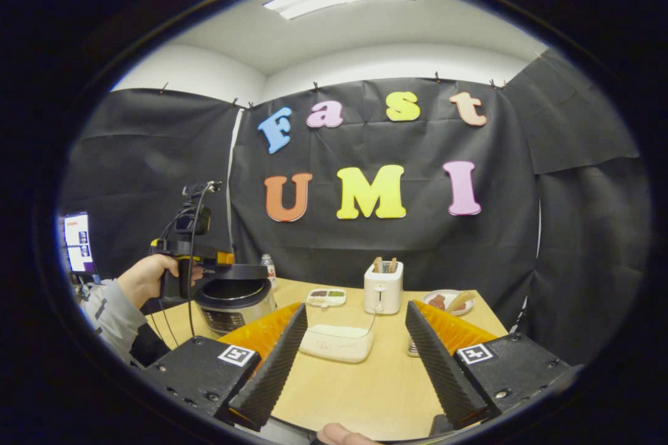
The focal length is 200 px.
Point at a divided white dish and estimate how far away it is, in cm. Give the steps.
Position in the image: (326, 297)
Edge pixels: (306, 298), (346, 298)
Apparent size = 346 - 306 = 40 px
Actual size ≈ 16.3 cm
Distance from the camera = focal length × actual size / apparent size = 200 × 16.3 / 40 = 81.5 cm
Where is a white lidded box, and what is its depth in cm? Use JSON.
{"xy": [337, 342], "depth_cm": 41.5}
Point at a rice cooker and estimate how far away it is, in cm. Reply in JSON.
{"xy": [234, 304], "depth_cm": 39.6}
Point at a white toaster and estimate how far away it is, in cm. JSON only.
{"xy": [383, 287], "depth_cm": 62.5}
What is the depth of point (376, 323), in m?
0.580
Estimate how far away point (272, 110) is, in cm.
107.8
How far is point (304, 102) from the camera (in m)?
1.054
